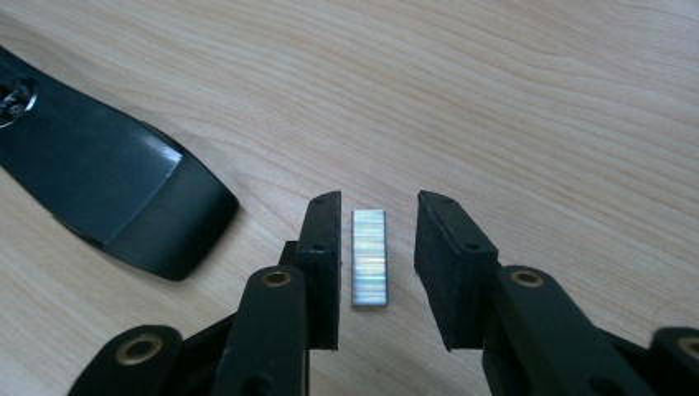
| direct distance the spot at pixel (272,304)–the spot at pixel (350,146) (centimetres) | 10.4 |
| depth reading for the spot at pixel (350,146) (centimetres) | 15.7 |
| viewer distance to the spot at pixel (272,304) (centimetres) | 6.3 |
| the spot at pixel (582,124) depth from viewpoint (centimetres) | 15.8 |
| the spot at pixel (384,240) / the spot at pixel (183,245) distance (centimetres) | 7.5 |
| distance camera to the spot at pixel (656,235) (centimetres) | 13.9 |
